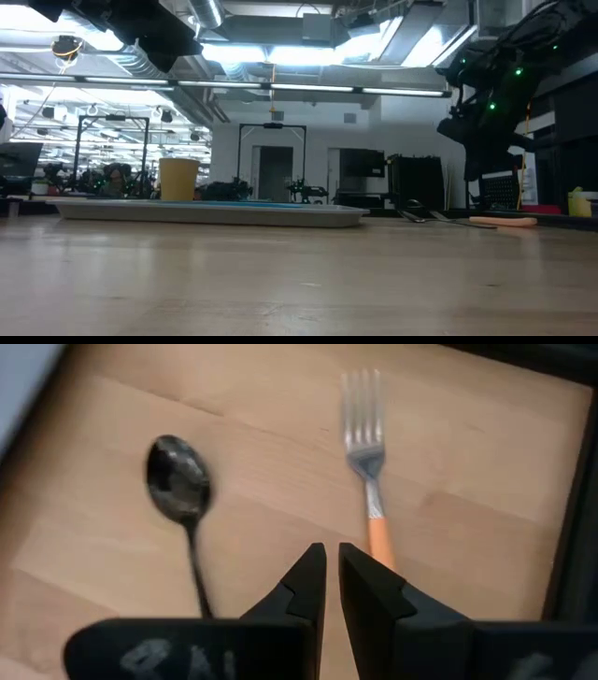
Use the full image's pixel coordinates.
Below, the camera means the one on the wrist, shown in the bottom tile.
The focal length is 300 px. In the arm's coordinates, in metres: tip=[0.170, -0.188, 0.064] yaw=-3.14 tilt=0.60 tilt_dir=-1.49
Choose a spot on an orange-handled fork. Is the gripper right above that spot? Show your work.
Orange-handled fork: at (371, 466)
Where the gripper would land: (322, 572)
Gap right in the image: about 0.032 m
Gap up in the image: about 0.068 m
Image right, in the arm's axes = (cos(yaw), sin(yaw)) = (cos(-3.14), sin(-3.14)) = (-1.000, -0.002)
Image up, in the arm's axes = (-sin(yaw), cos(yaw)) = (0.002, -1.000)
Move = gap right * image right + gap up * image up = 0.032 * (-1.000, -0.002) + 0.068 * (0.002, -1.000) = (-0.032, -0.068) m
Target = tip + move = (0.170, -0.188) + (-0.032, -0.068) = (0.138, -0.256) m
Length of the move = sqrt((-0.032)^2 + (-0.068)^2) = 0.075 m
Lined up (within 0.02 m)? 0.075 >= 0.02, so no
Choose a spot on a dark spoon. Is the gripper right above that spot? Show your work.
Dark spoon: at (182, 493)
Where the gripper would land: (322, 572)
Gap right in the image: about -0.085 m
Gap up in the image: about 0.046 m
Image right, in the arm's axes = (cos(yaw), sin(yaw)) = (cos(-3.14), sin(-3.14)) = (-1.000, -0.002)
Image up, in the arm's axes = (-sin(yaw), cos(yaw)) = (0.002, -1.000)
Move = gap right * image right + gap up * image up = -0.085 * (-1.000, -0.002) + 0.046 * (0.002, -1.000) = (0.085, -0.046) m
Target = tip + move = (0.170, -0.188) + (0.085, -0.046) = (0.255, -0.234) m
Length of the move = sqrt(0.085^2 + (-0.046)^2) = 0.097 m
Lined up (within 0.02 m)? 0.097 >= 0.02, so no
